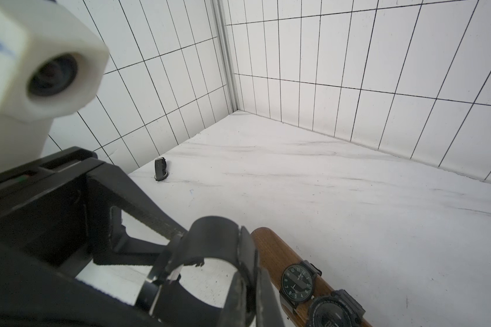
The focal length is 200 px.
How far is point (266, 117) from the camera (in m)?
0.815
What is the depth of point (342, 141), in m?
0.608
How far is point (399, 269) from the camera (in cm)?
32.4
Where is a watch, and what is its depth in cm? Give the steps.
Pixel: (336, 313)
Edges: (308, 317), (362, 317)
Span in pixels = 362 - 308 = 54 px
Physical span ≈ 5.4 cm
Depth = focal length · physical span / span in pixels = 200 · 5.4 / 54 = 20.0 cm
